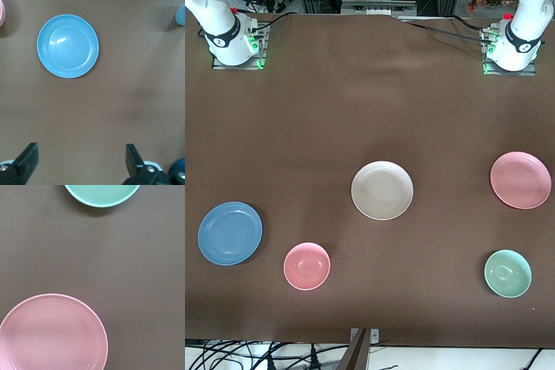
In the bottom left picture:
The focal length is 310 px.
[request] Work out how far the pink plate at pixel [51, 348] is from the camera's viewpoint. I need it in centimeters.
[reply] 55.4 centimeters from the camera.
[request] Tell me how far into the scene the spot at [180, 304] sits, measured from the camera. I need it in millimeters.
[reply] It's about 591 millimeters away.
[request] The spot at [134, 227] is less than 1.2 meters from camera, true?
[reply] Yes
